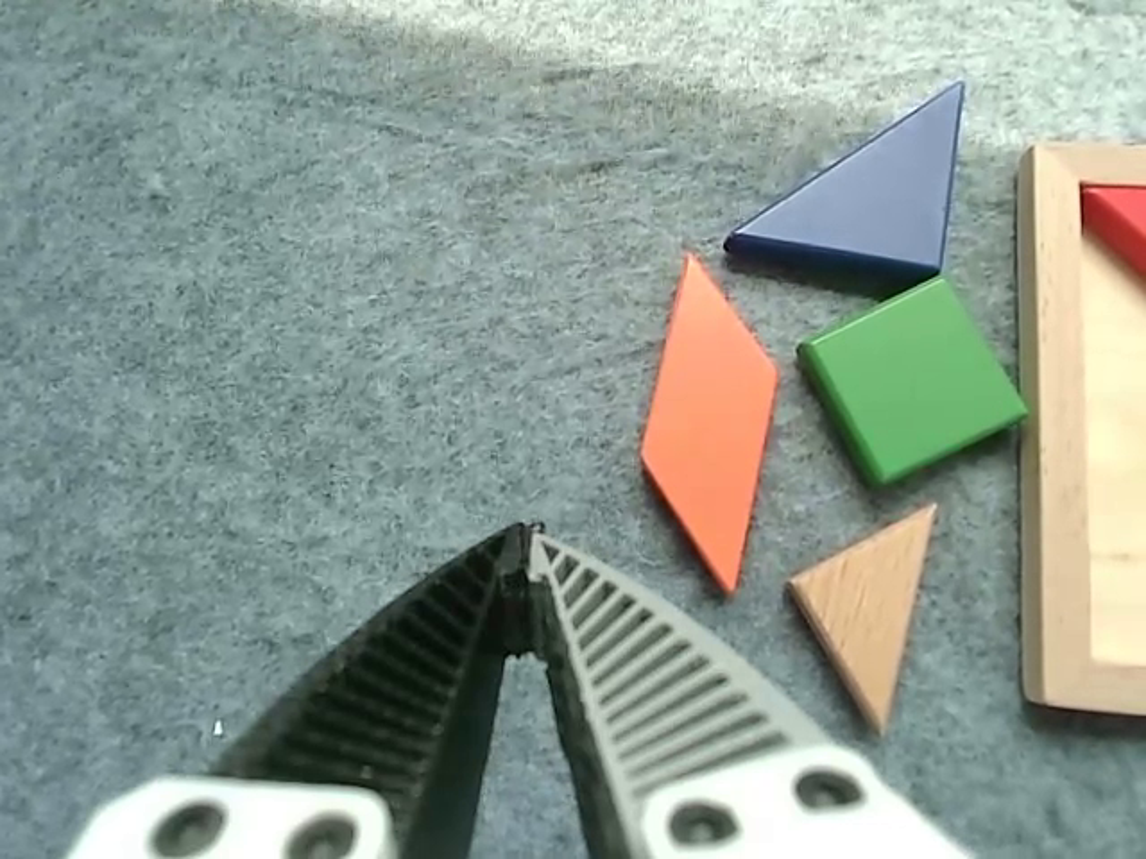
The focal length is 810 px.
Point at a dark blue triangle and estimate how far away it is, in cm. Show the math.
Position in the image: (869, 215)
Endpoints: (839, 161), (919, 282)
Apparent span = sqrt((919 - 839)^2 + (282 - 161)^2) = 145 px
Actual span ≈ 3.3 cm
Distance from the camera = focal length * actual span / apparent span = 810 * 3.3 / 145 = 18.4 cm
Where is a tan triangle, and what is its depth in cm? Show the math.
Position in the image: (856, 598)
Endpoints: (792, 593), (911, 619)
Apparent span = sqrt((911 - 792)^2 + (619 - 593)^2) = 122 px
Actual span ≈ 2.4 cm
Distance from the camera = focal length * actual span / apparent span = 810 * 2.4 / 122 = 15.9 cm
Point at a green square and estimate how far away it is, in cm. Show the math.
Position in the image: (914, 385)
Endpoints: (834, 420), (986, 344)
Apparent span = sqrt((986 - 834)^2 + (420 - 344)^2) = 170 px
Actual span ≈ 3.6 cm
Distance from the camera = focal length * actual span / apparent span = 810 * 3.6 / 170 = 17.2 cm
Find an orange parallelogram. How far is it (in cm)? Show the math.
Position in the image: (713, 394)
Endpoints: (650, 412), (766, 435)
Apparent span = sqrt((766 - 650)^2 + (435 - 412)^2) = 118 px
Actual span ≈ 2.5 cm
Distance from the camera = focal length * actual span / apparent span = 810 * 2.5 / 118 = 17.2 cm
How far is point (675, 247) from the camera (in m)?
0.192
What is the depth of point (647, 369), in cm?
18.6
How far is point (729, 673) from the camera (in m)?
0.094
